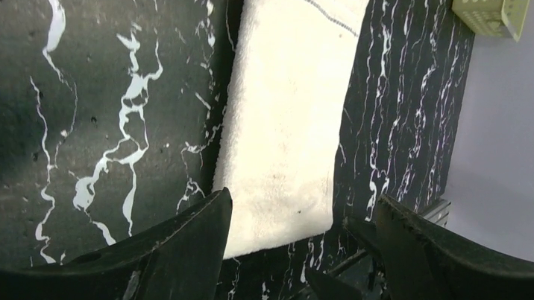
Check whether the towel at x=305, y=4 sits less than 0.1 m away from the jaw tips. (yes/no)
No
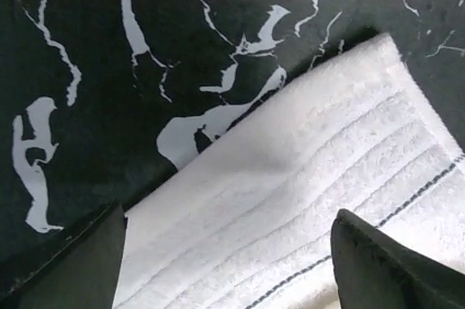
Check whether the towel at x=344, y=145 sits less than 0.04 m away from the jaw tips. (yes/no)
No
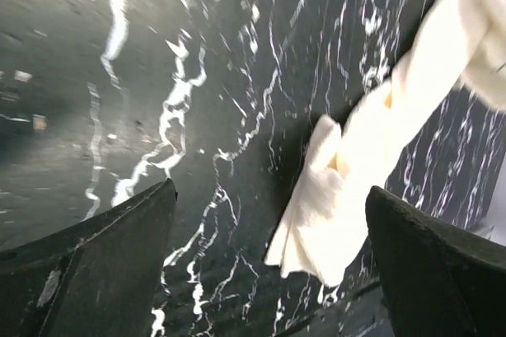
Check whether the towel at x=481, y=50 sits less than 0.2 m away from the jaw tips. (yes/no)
No
